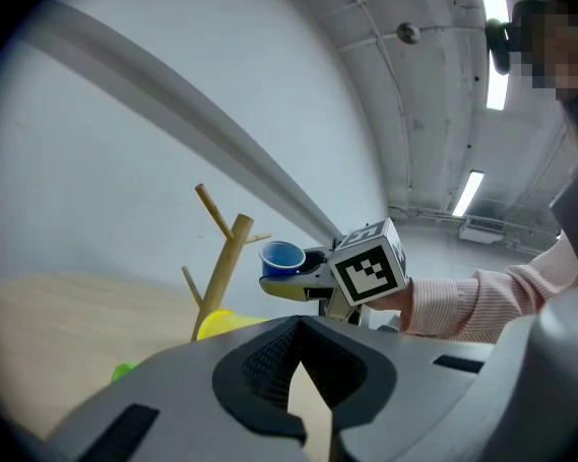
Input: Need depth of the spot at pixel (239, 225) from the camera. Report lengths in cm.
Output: about 16.8 cm
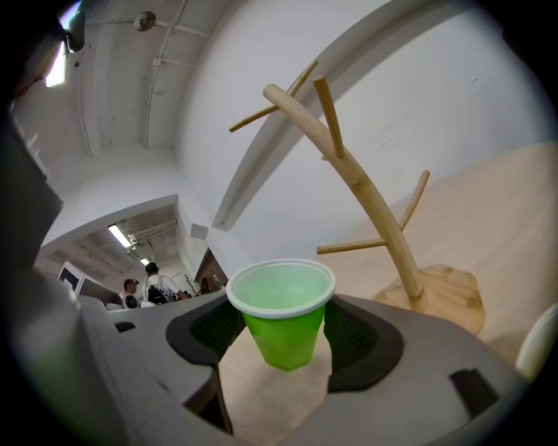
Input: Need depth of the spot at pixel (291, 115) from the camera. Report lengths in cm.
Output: about 11.4 cm
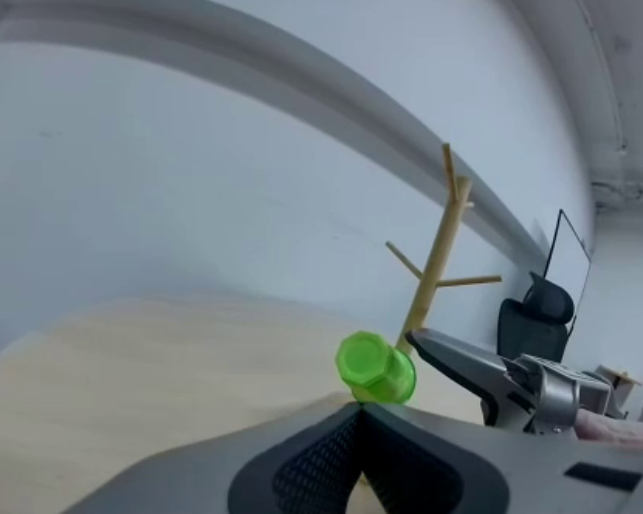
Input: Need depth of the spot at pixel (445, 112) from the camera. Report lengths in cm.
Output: about 75.2 cm
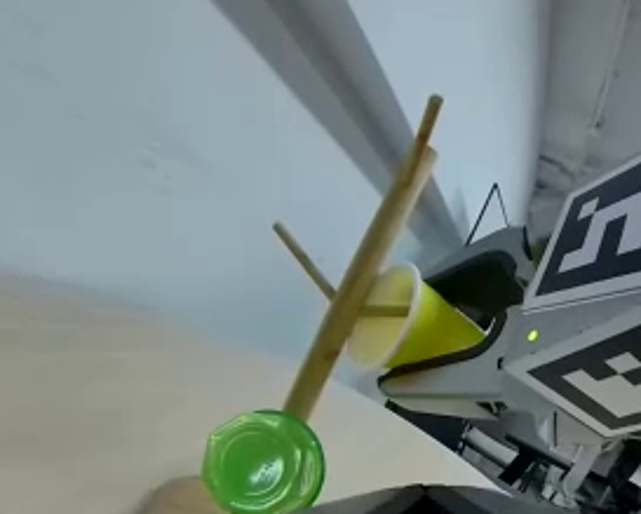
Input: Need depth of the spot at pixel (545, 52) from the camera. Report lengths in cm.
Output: about 204.1 cm
